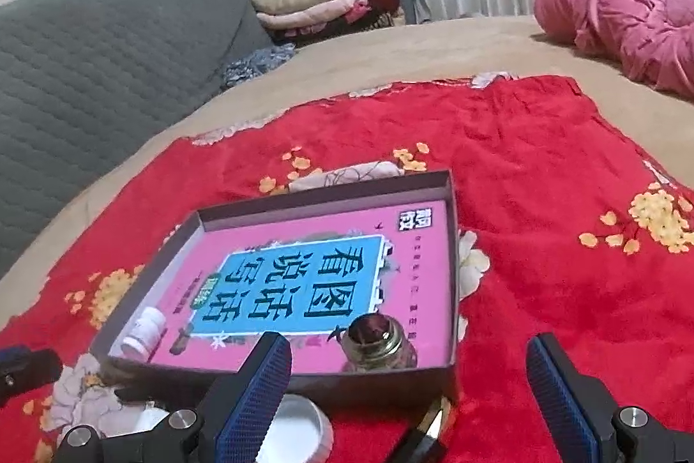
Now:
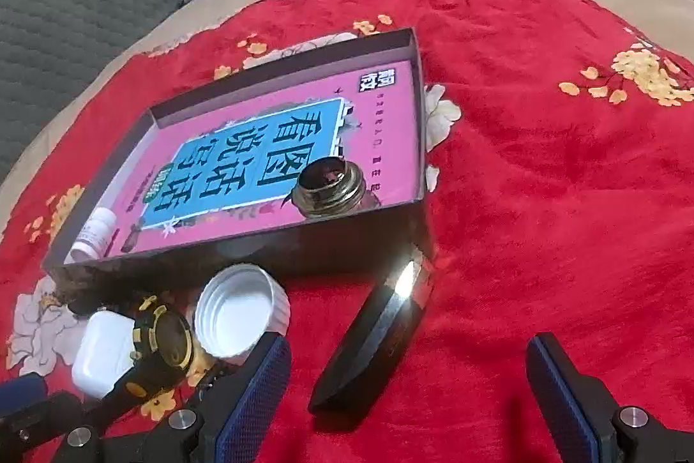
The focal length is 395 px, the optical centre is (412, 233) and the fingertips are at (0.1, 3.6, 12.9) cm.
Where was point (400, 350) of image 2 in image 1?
out of view
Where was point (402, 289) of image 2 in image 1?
[432, 433]
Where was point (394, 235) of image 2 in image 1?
[427, 387]
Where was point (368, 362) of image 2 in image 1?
out of view
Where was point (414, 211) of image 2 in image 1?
[446, 371]
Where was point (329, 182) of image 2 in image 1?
[375, 340]
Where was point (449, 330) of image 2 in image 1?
out of view
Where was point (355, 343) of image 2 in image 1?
out of view
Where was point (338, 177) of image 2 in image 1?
[383, 335]
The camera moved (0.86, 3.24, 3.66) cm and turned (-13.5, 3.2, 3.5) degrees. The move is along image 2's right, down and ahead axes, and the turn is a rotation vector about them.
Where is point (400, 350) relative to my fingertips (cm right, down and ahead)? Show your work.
Same point in image 1: out of view, so can't triangulate
Depth ≈ 15.7 cm
Right of the camera ≈ -0.5 cm
Down from the camera ≈ 4.8 cm
Offset = (right, down, depth) - fingertips = (-0.5, 4.8, 15.7) - (0.1, 3.6, 12.9) = (-0.6, 1.2, 2.8) cm
Between the fingers? no
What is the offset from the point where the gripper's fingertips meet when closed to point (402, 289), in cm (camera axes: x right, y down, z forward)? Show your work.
Same point in image 1: (432, 433)
Lens distortion: too large to triangulate
Depth ≈ 16.4 cm
Right of the camera = (x - centre x) * depth / focal length = (402 - 412) * 16.4 / 395 = -0.4 cm
Down from the camera = (y - centre y) * depth / focal length = (289 - 233) * 16.4 / 395 = 2.3 cm
Offset = (right, down, depth) - fingertips = (-0.4, 2.3, 16.4) - (0.1, 3.6, 12.9) = (-0.5, -1.3, 3.5) cm
Between the fingers? no
